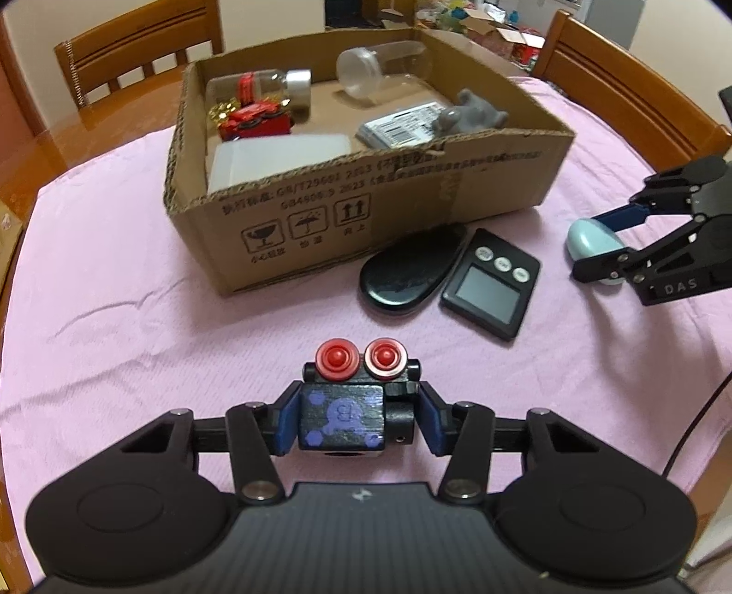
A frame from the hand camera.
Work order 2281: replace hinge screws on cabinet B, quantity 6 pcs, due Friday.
Prompt: Please tell me whether the spot at <542, 443> or the spot at <240, 189> is farther from the camera.
Response: The spot at <240, 189>.

Prompt: what depth is the spot at <565, 401> at
(in cm)
Response: Roughly 17.0cm.

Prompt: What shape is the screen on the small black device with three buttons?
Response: Rectangular

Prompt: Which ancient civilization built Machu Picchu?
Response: The Inca civilization built Machu Picchu.

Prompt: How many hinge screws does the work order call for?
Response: 6 pcs

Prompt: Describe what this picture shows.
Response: A black gripper holds a small dark block-like object with two red round parts on top, in front of an open carton of small items, while another gripper at the right holds a pale blue rounded object.

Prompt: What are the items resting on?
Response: A table with a pink cloth

Prompt: distance camera the cardboard box at <412, 191>
(in cm)
Response: Roughly 17.8cm.

